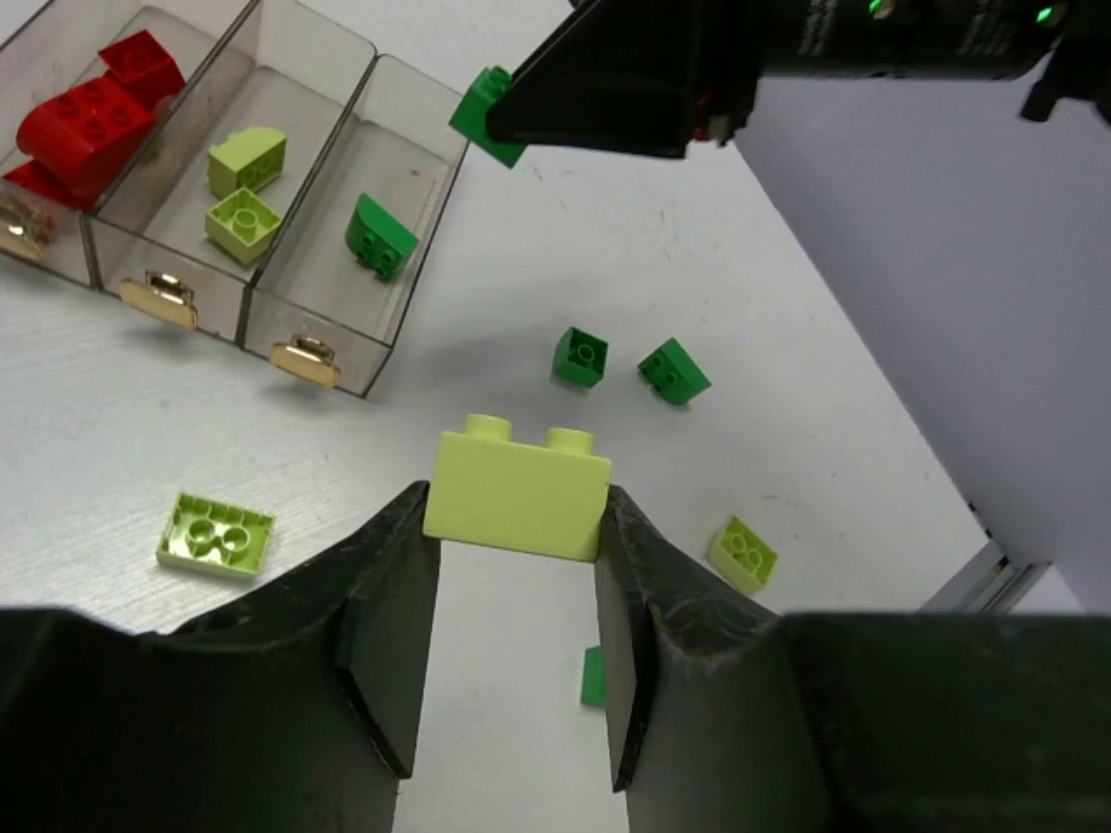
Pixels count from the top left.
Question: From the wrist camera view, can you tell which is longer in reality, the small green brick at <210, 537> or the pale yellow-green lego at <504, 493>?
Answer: small green brick

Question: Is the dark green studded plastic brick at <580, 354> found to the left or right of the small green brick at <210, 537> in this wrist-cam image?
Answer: right

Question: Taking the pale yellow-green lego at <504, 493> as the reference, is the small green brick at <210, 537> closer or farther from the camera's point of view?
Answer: farther

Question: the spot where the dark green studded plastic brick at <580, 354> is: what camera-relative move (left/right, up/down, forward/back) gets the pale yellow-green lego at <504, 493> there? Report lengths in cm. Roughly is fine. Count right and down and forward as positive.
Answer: [3, -6, 37]

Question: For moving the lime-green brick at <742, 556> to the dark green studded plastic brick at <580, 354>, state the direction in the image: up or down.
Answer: up

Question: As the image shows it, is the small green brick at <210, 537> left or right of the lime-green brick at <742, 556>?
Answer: left

